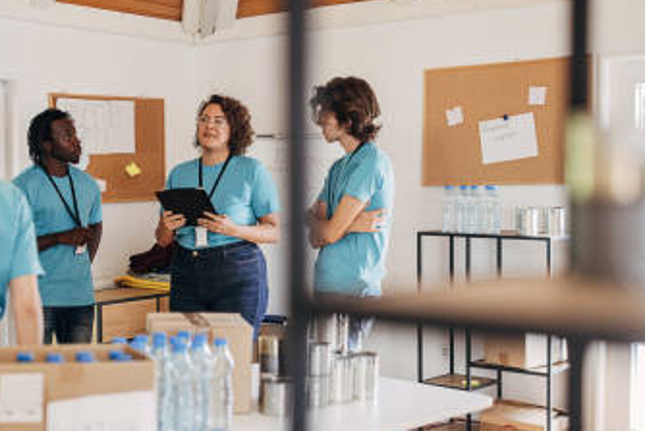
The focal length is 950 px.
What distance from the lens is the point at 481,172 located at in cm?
505

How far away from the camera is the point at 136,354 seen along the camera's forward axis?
6.70ft

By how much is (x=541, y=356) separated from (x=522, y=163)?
968 millimetres

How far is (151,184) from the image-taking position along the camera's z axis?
581 centimetres

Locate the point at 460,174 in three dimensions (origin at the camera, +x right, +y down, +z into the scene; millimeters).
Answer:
(720, -210, 5129)

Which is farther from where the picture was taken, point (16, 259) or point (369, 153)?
point (369, 153)

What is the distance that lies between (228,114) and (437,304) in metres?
3.16

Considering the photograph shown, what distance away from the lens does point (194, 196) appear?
149 inches

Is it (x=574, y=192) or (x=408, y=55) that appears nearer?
(x=574, y=192)

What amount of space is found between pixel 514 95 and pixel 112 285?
2.49m

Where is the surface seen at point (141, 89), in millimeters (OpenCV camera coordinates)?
(-1097, -763, 5762)

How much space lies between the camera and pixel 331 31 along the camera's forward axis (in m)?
5.52

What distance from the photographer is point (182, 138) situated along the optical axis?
6.04 metres

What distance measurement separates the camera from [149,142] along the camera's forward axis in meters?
5.79

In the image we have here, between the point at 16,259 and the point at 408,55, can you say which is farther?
the point at 408,55

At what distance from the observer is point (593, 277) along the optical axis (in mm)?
898

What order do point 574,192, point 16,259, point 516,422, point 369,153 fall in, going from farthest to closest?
1. point 516,422
2. point 369,153
3. point 16,259
4. point 574,192

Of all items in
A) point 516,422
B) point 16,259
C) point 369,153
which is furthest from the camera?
point 516,422

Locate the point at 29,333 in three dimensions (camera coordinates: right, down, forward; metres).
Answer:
(-0.72, 0.29, 2.28)

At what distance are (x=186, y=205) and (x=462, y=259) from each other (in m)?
1.88

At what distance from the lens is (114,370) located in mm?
1851

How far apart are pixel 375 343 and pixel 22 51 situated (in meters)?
2.52

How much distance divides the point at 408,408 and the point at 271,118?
3443 millimetres
